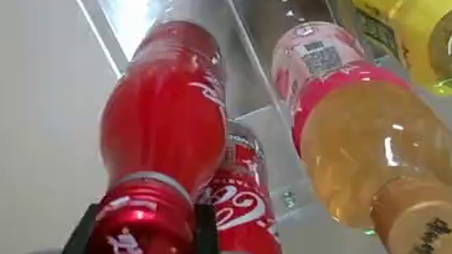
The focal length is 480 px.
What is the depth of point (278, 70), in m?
0.335
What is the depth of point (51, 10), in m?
0.452
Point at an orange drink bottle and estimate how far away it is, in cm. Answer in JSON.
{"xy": [375, 143], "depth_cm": 20.2}
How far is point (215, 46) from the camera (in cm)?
27.0
